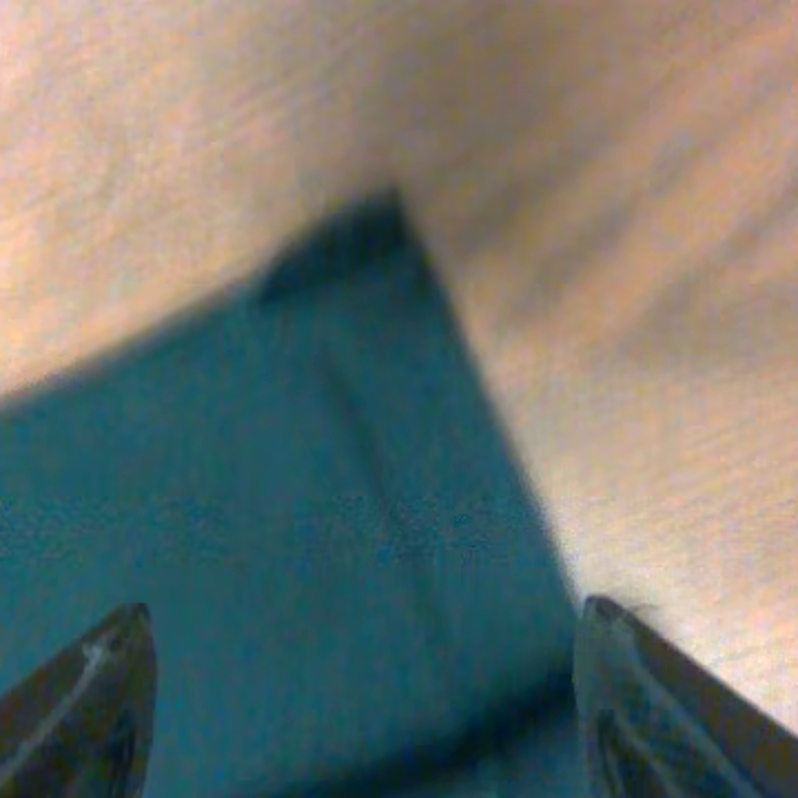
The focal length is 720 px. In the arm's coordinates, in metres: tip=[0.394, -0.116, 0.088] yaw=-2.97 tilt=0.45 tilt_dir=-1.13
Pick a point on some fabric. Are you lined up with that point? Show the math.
Fabric: at (260, 484)
Spot straight below the gripper: (407, 528)
Offset right in the image ≈ -0.040 m
Offset up in the image ≈ 0.011 m
Image right, in the arm's axes = (cos(yaw), sin(yaw)) = (cos(-2.97), sin(-2.97)) = (-0.985, -0.171)
Image up, in the arm's axes = (-sin(yaw), cos(yaw)) = (0.171, -0.985)
Move = offset right · image right + offset up · image up = -0.040 · (-0.985, -0.171) + 0.011 · (0.171, -0.985) = (0.041, -0.004) m
Goal = tip + move = (0.394, -0.116) + (0.041, -0.004) = (0.435, -0.120) m
Length of the move = √(0.041² + (-0.004)²) = 0.041 m
Lined up (within 0.02 m)? 0.041 ≥ 0.02, so no
